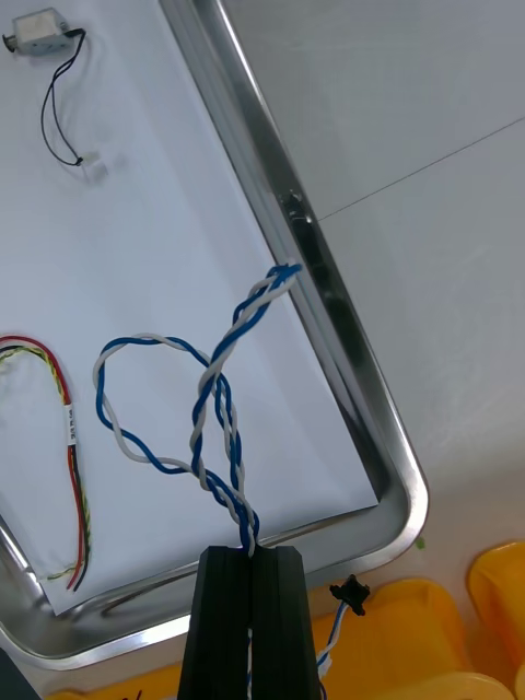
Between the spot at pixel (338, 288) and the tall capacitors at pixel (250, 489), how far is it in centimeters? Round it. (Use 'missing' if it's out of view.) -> missing
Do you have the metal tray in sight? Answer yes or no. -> Yes
